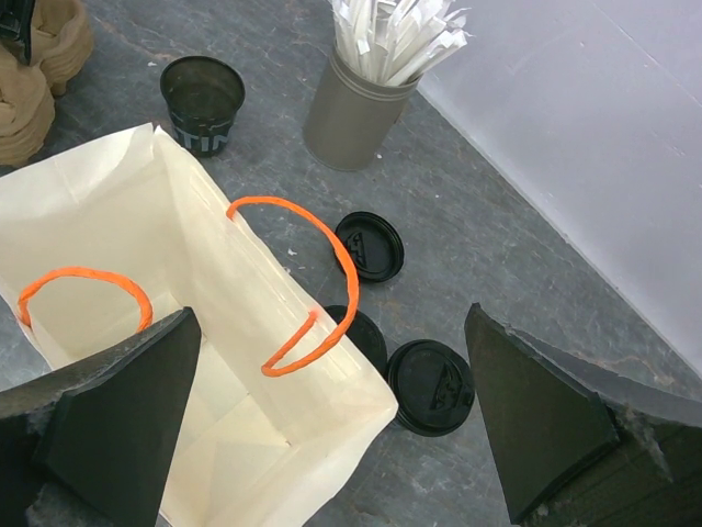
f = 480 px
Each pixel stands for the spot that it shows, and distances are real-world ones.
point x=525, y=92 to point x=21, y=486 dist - 71.7 centimeters
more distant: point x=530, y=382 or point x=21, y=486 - Point x=530, y=382
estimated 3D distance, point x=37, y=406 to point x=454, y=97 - 75.5 centimeters
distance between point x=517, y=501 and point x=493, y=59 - 67.7 centimeters
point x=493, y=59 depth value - 67.1 centimeters
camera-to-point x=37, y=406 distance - 7.1 centimeters
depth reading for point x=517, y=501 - 11.0 centimeters
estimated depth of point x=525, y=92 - 66.3 centimeters
